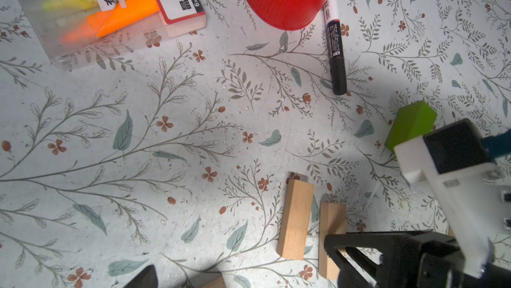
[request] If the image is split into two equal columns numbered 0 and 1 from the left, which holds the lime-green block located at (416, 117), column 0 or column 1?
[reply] column 1
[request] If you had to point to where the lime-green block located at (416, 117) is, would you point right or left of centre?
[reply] right
